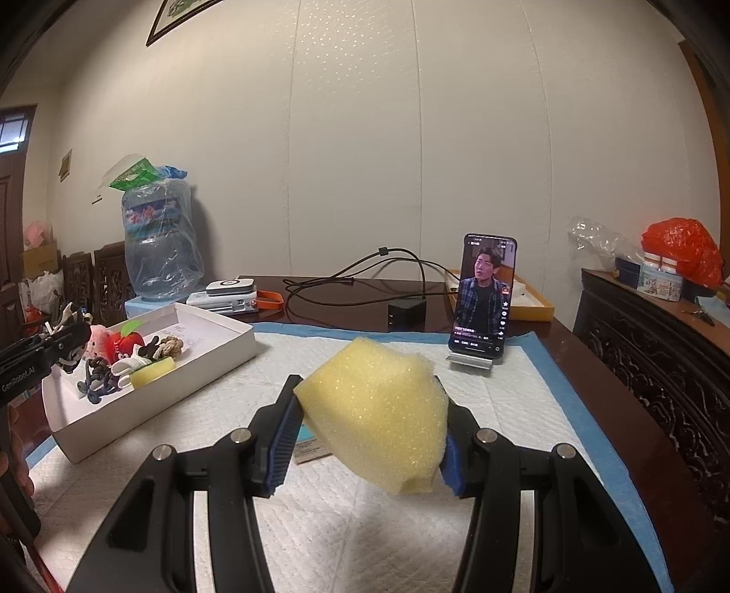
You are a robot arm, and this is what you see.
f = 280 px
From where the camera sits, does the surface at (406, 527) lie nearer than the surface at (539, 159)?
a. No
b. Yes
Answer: b
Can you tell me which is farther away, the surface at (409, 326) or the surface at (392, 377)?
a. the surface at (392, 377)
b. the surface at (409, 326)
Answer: b
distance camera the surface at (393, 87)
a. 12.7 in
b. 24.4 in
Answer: b
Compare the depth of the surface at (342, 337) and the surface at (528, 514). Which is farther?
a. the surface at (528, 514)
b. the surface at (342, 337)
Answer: b
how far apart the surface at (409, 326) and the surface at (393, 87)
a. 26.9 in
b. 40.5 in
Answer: a
